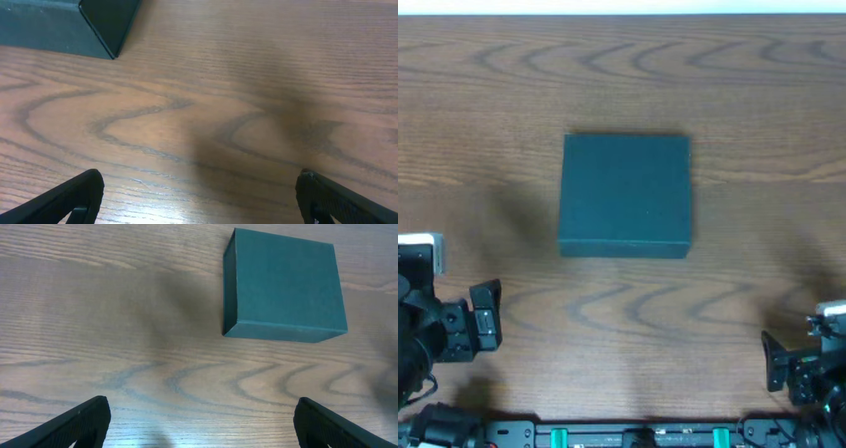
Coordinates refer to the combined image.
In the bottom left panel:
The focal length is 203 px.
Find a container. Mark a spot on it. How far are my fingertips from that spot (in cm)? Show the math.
Where the fingertips would meet: at (198, 408), depth ~ 9.5 cm
Container: at (284, 284), depth ~ 34.1 cm
Forward = object depth - fingertip depth = 34.1 - 9.5 = 24.6 cm
Right of the fingertips ~ 14.3 cm
Down from the fingertips ~ -12.2 cm
Distance = sqrt(forward**2 + right**2 + down**2) = sqrt(24.6**2 + 14.3**2 + (-12.2)**2) = 31.0 cm
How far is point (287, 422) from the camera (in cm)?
36.4
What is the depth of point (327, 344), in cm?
42.2
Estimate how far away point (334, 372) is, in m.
0.408
